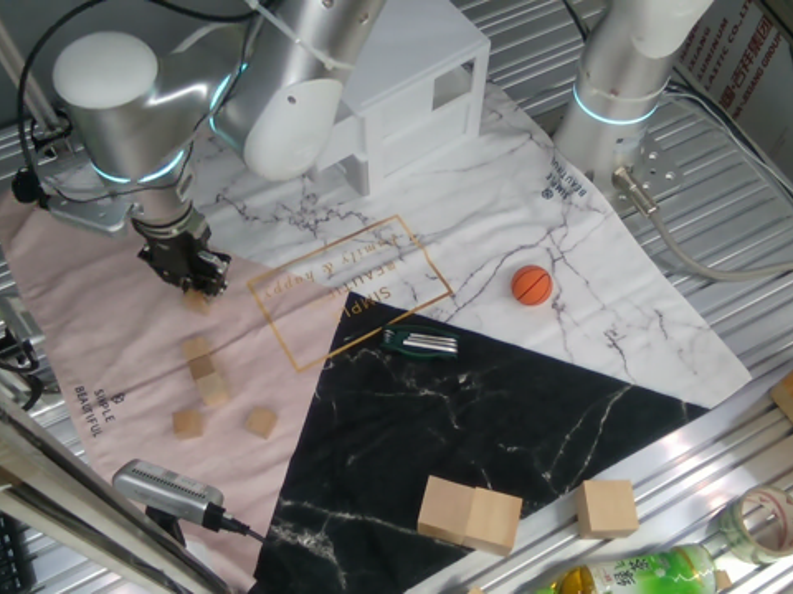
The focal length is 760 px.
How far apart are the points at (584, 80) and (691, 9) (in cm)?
18.2
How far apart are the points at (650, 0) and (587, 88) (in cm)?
19.2
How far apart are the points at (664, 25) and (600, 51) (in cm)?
10.2
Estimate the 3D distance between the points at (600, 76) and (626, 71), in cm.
4.1
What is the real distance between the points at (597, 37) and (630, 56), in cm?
5.8
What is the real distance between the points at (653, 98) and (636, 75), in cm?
7.0
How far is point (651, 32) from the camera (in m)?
0.927
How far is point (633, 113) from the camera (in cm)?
106.6
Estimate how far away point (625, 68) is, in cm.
99.5
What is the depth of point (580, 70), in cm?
106.8
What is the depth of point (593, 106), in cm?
107.5
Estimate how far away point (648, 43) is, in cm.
94.9
